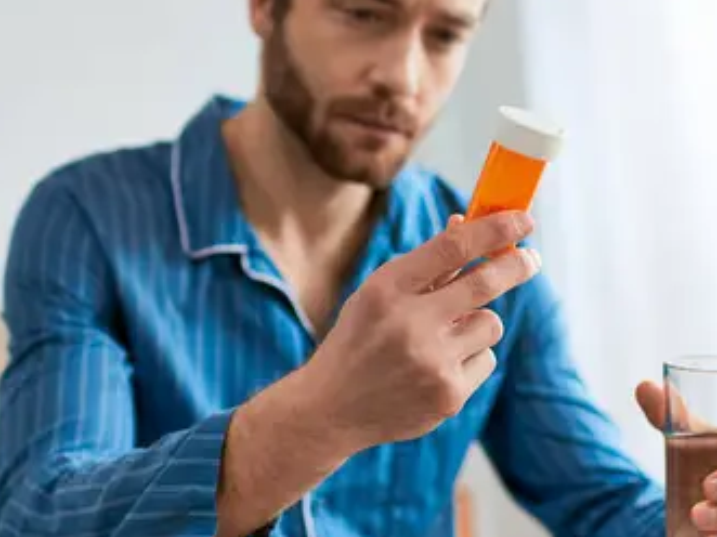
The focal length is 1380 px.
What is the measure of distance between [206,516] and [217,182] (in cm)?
50

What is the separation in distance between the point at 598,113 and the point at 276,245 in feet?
3.83

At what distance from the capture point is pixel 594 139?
248 centimetres

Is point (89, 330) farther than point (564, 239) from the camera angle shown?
No

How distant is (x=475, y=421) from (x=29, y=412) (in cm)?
47

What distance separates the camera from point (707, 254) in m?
2.14

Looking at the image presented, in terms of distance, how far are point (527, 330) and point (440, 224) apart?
16 centimetres

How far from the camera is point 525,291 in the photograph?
144 cm

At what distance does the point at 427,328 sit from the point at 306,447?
0.41ft

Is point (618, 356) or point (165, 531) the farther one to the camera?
point (618, 356)

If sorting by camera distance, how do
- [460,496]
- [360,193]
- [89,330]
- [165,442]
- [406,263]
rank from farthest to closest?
[460,496]
[360,193]
[89,330]
[165,442]
[406,263]

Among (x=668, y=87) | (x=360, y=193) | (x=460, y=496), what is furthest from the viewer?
(x=460, y=496)

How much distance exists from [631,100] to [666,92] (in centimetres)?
11

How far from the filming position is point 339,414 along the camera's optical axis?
2.92 feet

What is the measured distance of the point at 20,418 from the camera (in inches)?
45.9

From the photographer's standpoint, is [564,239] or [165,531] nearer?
[165,531]

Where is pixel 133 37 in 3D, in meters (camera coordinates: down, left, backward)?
(-0.52, 0.51, -3.09)

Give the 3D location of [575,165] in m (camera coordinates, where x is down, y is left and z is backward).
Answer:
(-0.19, -0.40, -2.55)

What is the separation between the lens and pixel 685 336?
7.24 feet

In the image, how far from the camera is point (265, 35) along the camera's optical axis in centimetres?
153

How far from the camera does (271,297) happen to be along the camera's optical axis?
1358 mm

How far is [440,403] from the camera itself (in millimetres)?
878

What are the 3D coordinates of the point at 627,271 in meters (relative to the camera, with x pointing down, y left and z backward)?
(0.01, -0.46, -2.38)
